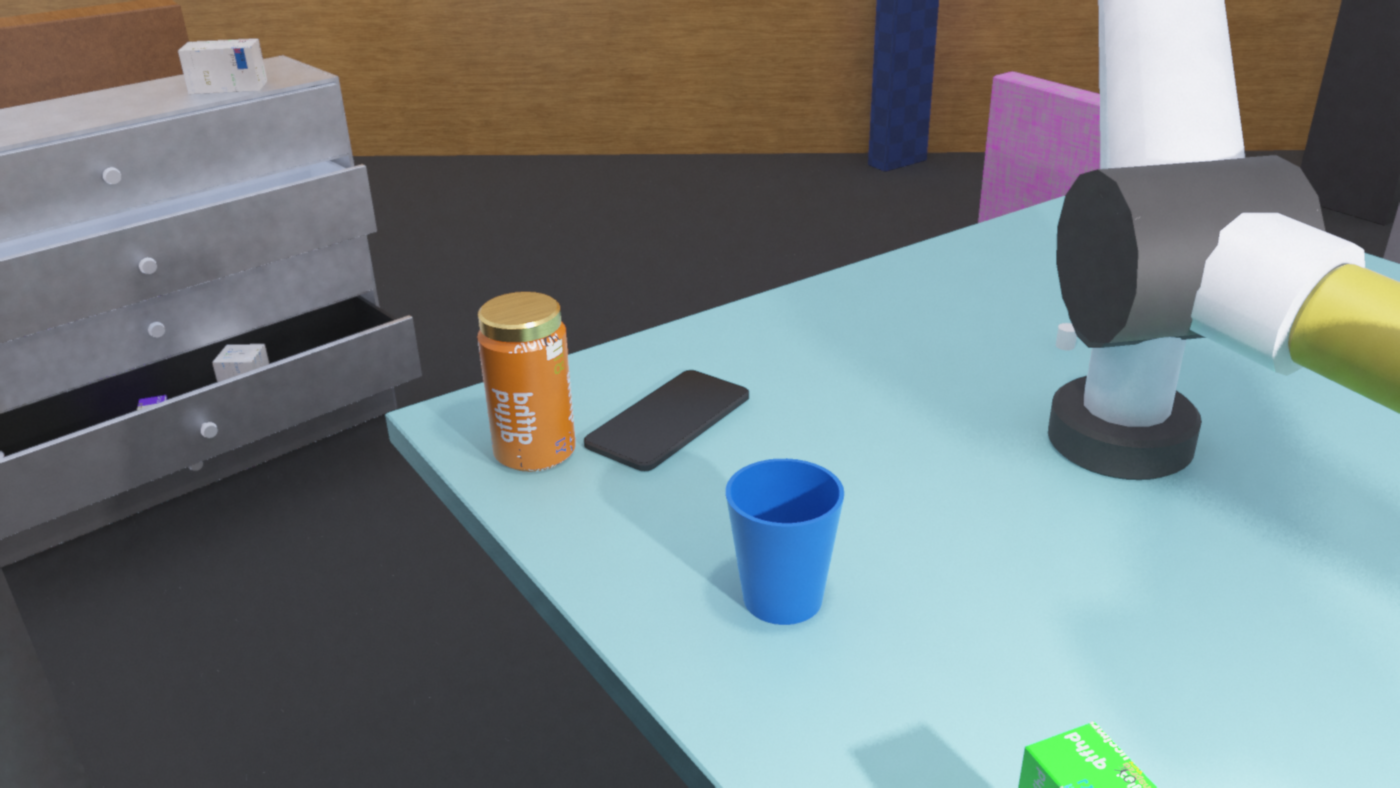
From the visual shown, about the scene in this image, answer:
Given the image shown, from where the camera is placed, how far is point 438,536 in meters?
2.124

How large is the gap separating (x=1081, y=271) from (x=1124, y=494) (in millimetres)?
331

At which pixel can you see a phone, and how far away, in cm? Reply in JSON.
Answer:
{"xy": [666, 420], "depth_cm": 92.6}

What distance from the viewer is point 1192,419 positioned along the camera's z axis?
0.859m

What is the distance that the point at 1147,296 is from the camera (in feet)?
1.684

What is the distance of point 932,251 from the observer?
48.52 inches

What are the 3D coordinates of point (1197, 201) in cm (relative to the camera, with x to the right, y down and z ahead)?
(22.2, -8.6, 51.4)

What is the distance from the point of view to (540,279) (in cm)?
311.7

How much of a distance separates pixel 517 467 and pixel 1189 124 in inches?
20.68

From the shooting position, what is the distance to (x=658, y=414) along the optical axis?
935 millimetres

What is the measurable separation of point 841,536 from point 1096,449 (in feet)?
0.682

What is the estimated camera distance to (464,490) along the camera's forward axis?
0.861 meters

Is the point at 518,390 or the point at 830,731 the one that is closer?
the point at 830,731

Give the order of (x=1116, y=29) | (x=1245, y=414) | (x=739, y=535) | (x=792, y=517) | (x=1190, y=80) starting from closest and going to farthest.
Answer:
(x=1190, y=80)
(x=1116, y=29)
(x=739, y=535)
(x=792, y=517)
(x=1245, y=414)

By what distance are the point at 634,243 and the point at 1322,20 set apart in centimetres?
234.7

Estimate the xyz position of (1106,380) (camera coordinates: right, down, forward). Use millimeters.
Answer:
(300, -10, 848)

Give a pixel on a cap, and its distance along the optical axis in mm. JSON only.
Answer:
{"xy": [1066, 337], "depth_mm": 1025}

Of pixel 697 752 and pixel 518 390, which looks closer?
pixel 697 752

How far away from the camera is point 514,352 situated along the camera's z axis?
2.700 feet
